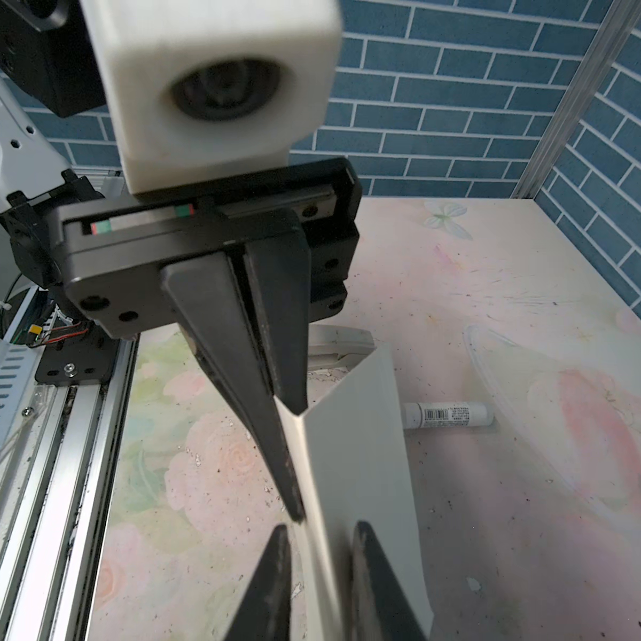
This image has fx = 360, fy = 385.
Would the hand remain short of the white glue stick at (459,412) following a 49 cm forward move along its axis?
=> no
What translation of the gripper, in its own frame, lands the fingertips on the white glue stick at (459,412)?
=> right 15.4 cm / down 15.2 cm / forward 24.4 cm
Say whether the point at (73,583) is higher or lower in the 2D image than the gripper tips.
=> lower
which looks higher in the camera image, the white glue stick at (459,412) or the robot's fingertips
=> the white glue stick at (459,412)
